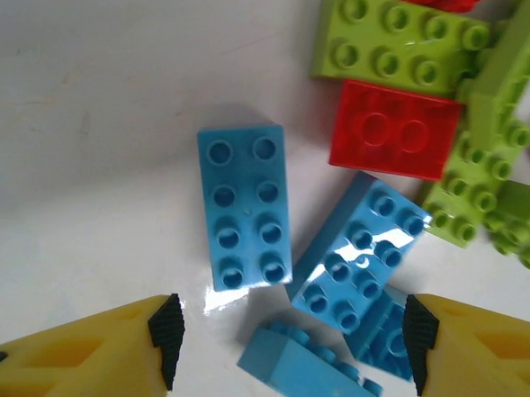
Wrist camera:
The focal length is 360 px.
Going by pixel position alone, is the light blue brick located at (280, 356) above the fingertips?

no

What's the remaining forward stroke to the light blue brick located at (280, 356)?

approx. 25 mm

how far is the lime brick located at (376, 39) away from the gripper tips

approx. 98 mm

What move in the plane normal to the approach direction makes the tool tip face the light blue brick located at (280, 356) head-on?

4 mm left; 50 mm down

